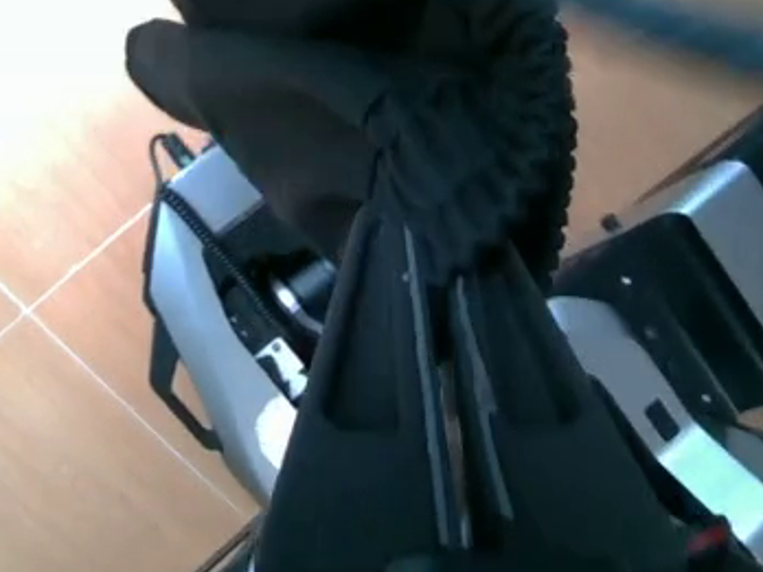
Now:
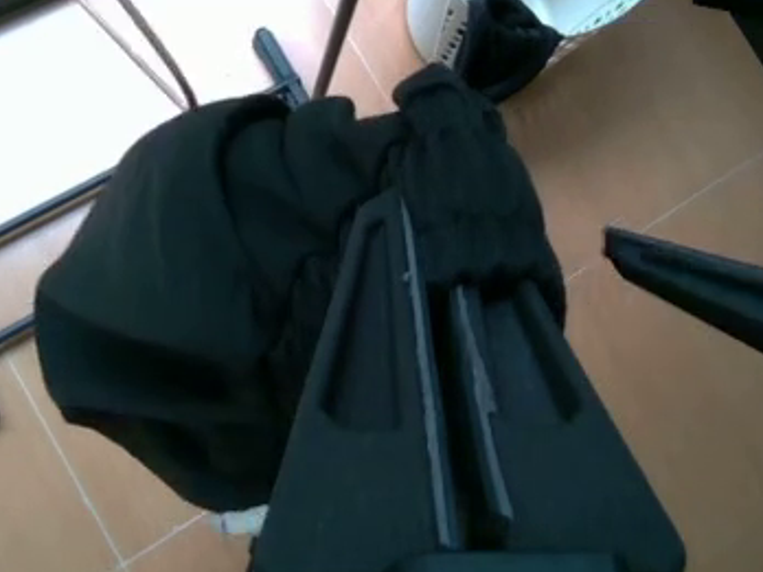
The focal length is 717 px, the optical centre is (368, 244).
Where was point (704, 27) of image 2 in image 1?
out of view
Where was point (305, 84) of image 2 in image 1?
out of view
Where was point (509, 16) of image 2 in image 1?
out of view
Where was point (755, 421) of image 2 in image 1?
[652, 88]
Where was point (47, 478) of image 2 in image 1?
out of view
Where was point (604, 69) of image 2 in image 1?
out of view
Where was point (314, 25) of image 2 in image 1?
out of view
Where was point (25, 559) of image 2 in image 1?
out of view
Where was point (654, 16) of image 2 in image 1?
out of view
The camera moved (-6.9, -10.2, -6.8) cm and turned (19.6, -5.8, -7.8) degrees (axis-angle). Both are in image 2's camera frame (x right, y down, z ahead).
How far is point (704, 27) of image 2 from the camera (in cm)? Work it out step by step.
Match in image 1: out of view, so can't triangulate
Depth by eye ≈ 159.0 cm
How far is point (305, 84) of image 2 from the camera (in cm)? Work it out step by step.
Match in image 1: out of view, so can't triangulate
Depth by eye ≈ 137.3 cm
